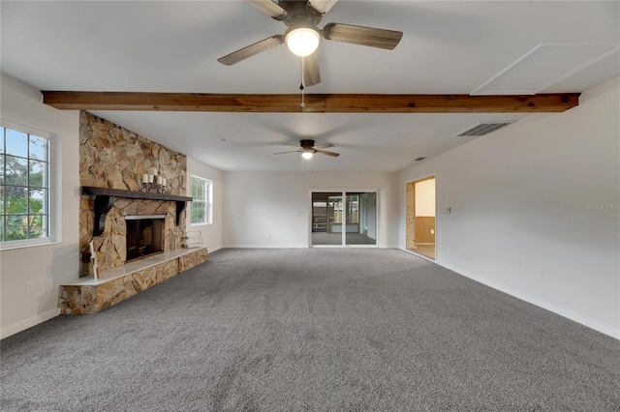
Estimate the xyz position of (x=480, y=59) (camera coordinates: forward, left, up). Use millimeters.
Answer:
(2121, -1458, 1259)

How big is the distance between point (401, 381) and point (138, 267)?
149 inches

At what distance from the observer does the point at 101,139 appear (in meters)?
3.49

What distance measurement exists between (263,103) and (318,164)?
12.5ft

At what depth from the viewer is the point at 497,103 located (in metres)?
2.84

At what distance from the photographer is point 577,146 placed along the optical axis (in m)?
2.73

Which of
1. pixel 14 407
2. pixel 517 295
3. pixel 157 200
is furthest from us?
pixel 157 200

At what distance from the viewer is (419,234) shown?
28.1 ft

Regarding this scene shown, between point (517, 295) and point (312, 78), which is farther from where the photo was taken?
point (517, 295)

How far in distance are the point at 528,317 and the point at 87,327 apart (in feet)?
15.6

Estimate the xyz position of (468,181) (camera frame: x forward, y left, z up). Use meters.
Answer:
(4.54, -2.91, 0.45)

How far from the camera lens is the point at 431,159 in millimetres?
5859

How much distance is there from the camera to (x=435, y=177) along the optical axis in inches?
228

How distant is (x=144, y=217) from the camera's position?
4.42m

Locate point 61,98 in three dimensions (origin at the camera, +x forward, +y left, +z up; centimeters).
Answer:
(273, 274, 119)

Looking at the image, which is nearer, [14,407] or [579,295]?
[14,407]

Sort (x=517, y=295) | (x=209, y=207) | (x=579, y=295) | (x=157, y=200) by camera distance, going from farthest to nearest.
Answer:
(x=209, y=207) → (x=157, y=200) → (x=517, y=295) → (x=579, y=295)

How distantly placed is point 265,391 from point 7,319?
2699mm

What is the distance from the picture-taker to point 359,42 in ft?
5.06

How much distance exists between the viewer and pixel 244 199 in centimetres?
789

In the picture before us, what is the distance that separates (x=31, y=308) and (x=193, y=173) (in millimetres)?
3997

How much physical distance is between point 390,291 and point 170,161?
4.88m

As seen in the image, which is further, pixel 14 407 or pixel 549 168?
pixel 549 168
